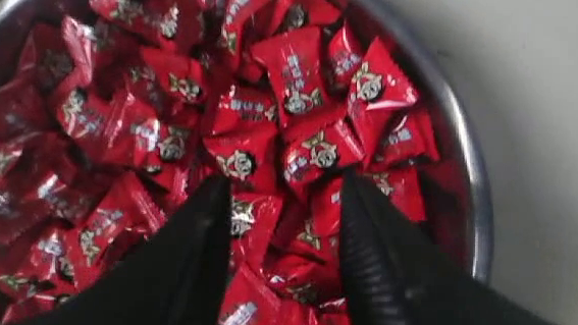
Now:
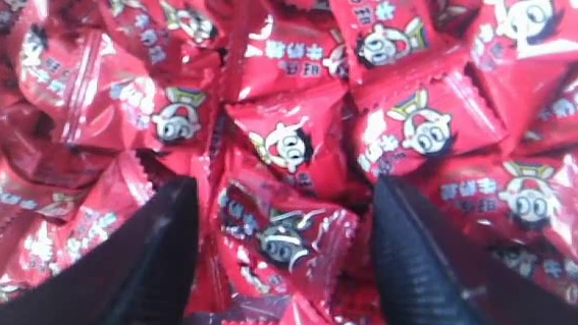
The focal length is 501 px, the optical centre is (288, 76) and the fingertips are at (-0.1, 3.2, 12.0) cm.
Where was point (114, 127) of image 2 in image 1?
[129, 152]
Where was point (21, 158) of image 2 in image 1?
[63, 172]
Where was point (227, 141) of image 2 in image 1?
[201, 162]
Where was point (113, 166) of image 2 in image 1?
[120, 181]
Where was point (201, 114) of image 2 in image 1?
[187, 144]
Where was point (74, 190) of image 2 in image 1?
[94, 196]
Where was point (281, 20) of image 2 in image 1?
[240, 88]
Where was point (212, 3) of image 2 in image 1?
[202, 76]
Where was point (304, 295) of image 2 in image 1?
[246, 258]
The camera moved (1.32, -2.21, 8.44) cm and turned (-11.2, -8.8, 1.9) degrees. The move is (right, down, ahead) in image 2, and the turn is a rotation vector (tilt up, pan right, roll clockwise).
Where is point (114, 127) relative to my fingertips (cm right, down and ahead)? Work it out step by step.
In image 1: (129, 152)
Lens distortion: small
Without the rotation = (129, 152) rotated by (11.2, 8.8, -1.9) degrees = (213, 56)
Shift in x = 213 - 114 = 99 px
Pixels from centre = 213 - 288 = -75 px
Depth = (focal length * move right - pixels from centre * move ahead) / shift = (501 * 1.32 - (-75) * 8.44) / 99 = (661.32 - (-633)) / 99 = 1294.32 / 99 = 13.1 cm
Right of the camera = (x - centre x) * depth / focal length = (114 - 288) * 13.1 / 501 = -4.5 cm
Down from the camera = (y - centre y) * depth / focal length = (127 - 76) * 13.1 / 501 = 1.3 cm
Offset = (right, down, depth) - fingertips = (-4.5, 1.3, 13.1) - (-0.1, 3.2, 12.0) = (-4.4, -1.9, 1.1) cm
Between the fingers? no
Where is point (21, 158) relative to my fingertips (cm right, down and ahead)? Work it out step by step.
In image 1: (63, 172)
Lens distortion: small
Without the rotation = (63, 172) rotated by (11.2, 8.8, -1.9) degrees = (155, 76)
Shift in x = 155 - 21 = 134 px
Pixels from centre = 155 - 288 = -133 px
Depth = (focal length * move right - pixels from centre * move ahead) / shift = (501 * 1.32 - (-133) * 8.44) / 134 = (661.32 - (-1122.52)) / 134 = 1783.84 / 134 = 13.3 cm
Right of the camera = (x - centre x) * depth / focal length = (21 - 288) * 13.3 / 501 = -7.1 cm
Down from the camera = (y - centre y) * depth / focal length = (158 - 76) * 13.3 / 501 = 2.2 cm
Offset = (right, down, depth) - fingertips = (-7.1, 2.2, 13.3) - (-0.1, 3.2, 12.0) = (-7.0, -1.0, 1.3) cm
Between the fingers? no
